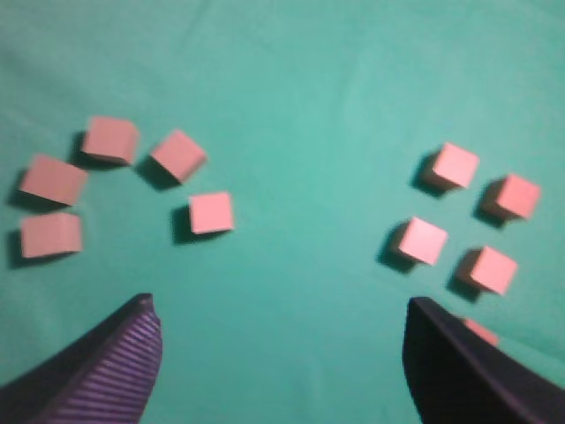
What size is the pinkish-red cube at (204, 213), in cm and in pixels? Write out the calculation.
Real size: about 3.3 cm
Opposite edges: (189, 215), (231, 210)
Size in the image = sqrt((231 - 189)^2 + (215 - 210)^2) = 42 px
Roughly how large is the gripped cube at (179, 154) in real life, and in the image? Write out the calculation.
Real size: about 3.3 cm
Opposite edges: (165, 140), (195, 170)
Size in the image = sqrt((195 - 165)^2 + (170 - 140)^2) = 42 px
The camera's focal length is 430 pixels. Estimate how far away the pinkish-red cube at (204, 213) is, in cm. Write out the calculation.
Depth = focal length * real size / size in the image = 430 * 3.3 / 42 = 33.8 cm
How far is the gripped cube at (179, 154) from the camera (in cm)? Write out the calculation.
Depth = focal length * real size / size in the image = 430 * 3.3 / 42 = 33.8 cm
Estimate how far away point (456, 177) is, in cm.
36.4
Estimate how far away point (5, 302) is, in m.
0.342
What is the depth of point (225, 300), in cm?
35.9
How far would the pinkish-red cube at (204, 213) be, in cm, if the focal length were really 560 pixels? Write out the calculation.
Depth = focal length * real size / size in the image = 560 * 3.3 / 42 = 44.0 cm
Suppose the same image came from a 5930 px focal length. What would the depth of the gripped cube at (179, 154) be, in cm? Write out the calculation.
Depth = focal length * real size / size in the image = 5930 * 3.3 / 42 = 465.9 cm
